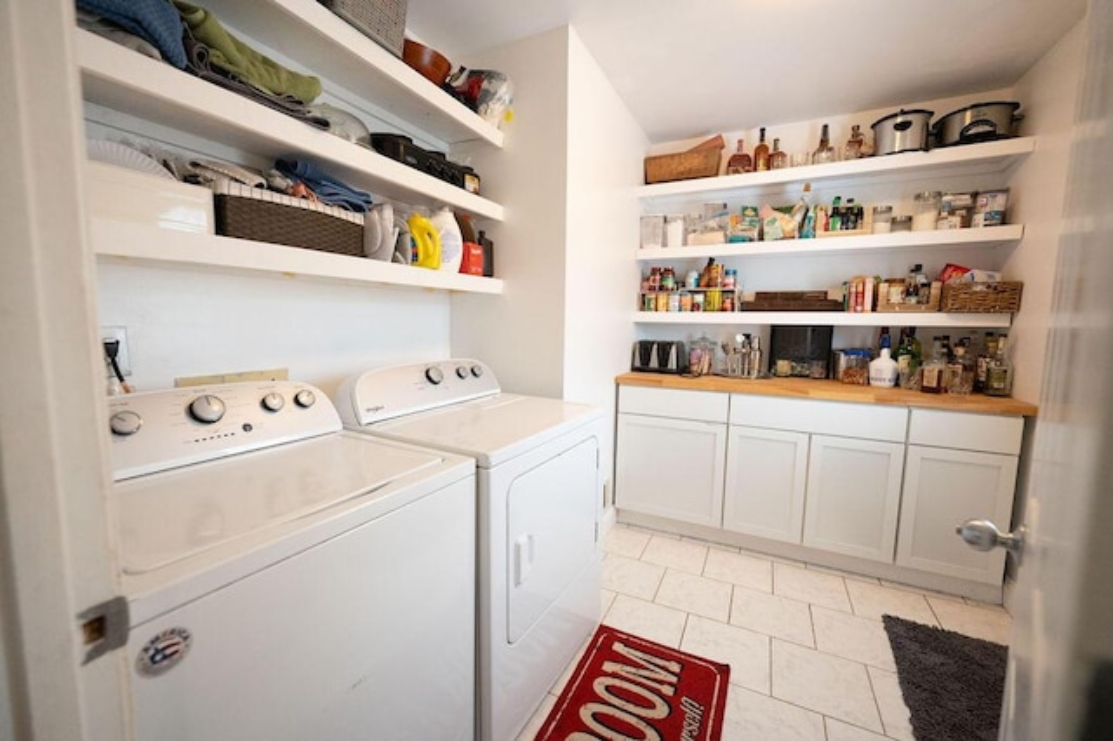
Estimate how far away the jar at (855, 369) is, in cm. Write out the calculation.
Opposite edges: (853, 348), (853, 384)
True size ≈ 20.2 cm
Size in pixels = 384 - 348 = 36 px
Focal length ≈ 440 px
Depth = focal length · true size / size in pixels = 440 · 20.2 / 36 = 246.9 cm
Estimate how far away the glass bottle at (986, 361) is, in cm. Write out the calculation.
Opposite edges: (993, 332), (977, 392)
True size ≈ 31.1 cm
Size in pixels = √((993 - 977)² + (392 - 332)²) = 62 px
Depth = focal length · true size / size in pixels = 440 · 31.1 / 62 = 220.7 cm
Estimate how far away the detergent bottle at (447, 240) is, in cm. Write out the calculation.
Opposite edges: (443, 208), (456, 273)
True size ≈ 26.4 cm
Size in pixels = √((456 - 443)² + (273 - 208)²) = 66 px
Depth = focal length · true size / size in pixels = 440 · 26.4 / 66 = 176.0 cm
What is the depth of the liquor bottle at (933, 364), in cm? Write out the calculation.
Opposite edges: (938, 336), (929, 392)
True size ≈ 28.3 cm
Size in pixels = √((938 - 929)² + (392 - 336)²) = 57 px
Depth = focal length · true size / size in pixels = 440 · 28.3 / 57 = 218.5 cm
